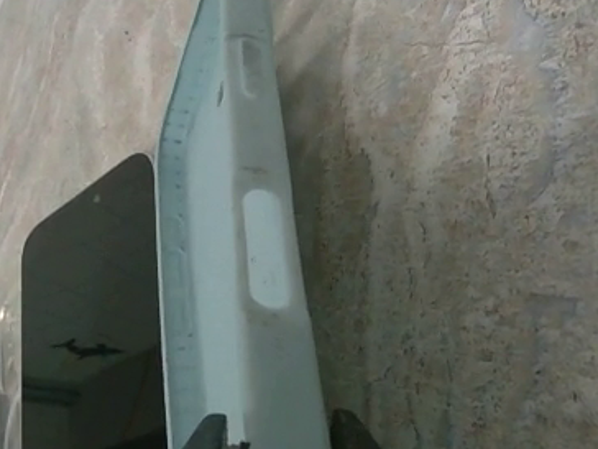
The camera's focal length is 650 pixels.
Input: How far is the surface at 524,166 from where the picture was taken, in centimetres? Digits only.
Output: 10.9
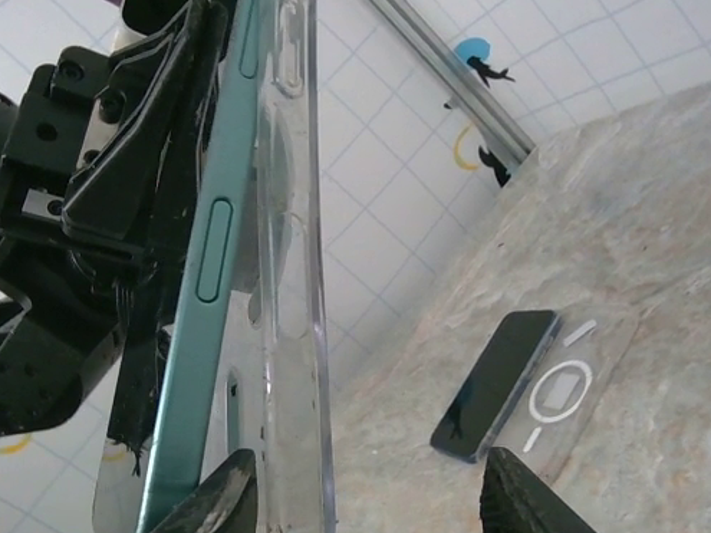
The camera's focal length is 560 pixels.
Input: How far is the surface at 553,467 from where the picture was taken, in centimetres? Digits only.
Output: 36.3
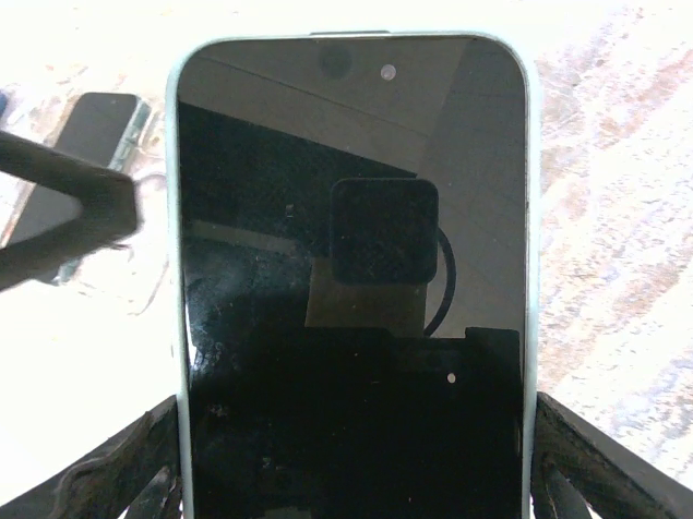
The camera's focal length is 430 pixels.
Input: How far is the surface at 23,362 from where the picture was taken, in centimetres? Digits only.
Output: 27.6
